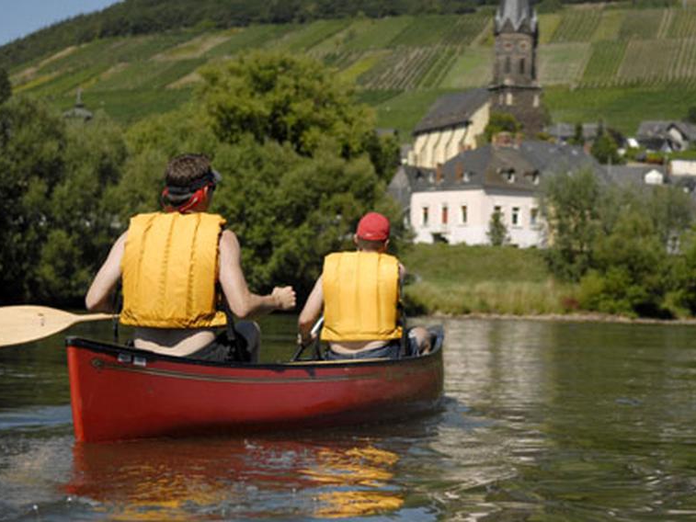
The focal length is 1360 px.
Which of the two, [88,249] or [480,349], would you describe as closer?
[480,349]

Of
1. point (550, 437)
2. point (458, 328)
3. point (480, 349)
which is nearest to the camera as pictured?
point (550, 437)

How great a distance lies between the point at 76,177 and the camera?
46548 millimetres

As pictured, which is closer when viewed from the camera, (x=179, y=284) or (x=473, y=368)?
(x=179, y=284)

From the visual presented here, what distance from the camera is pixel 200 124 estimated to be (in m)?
60.3

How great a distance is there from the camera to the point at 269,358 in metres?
22.6

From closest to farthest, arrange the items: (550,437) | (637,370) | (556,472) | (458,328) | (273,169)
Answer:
(556,472) → (550,437) → (637,370) → (458,328) → (273,169)

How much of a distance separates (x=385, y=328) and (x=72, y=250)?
33.5 m

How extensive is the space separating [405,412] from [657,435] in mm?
2490

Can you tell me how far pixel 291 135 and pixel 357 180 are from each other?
9.71 metres

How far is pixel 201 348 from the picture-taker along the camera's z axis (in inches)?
423

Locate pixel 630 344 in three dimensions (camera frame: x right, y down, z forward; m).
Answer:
(6.94, 2.05, 33.31)

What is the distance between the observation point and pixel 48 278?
146ft

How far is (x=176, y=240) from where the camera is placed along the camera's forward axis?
1039 cm

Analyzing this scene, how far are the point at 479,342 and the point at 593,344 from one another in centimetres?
281

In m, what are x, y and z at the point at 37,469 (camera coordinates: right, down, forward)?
(-2.22, 1.49, 9.71)

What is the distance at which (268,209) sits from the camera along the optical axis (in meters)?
49.5

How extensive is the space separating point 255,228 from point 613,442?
123 ft

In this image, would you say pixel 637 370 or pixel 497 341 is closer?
pixel 637 370

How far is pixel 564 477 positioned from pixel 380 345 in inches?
134

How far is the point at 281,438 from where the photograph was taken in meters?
11.7

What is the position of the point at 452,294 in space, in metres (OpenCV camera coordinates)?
(4.12, 1.32, 53.29)

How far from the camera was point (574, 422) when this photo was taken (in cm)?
1418
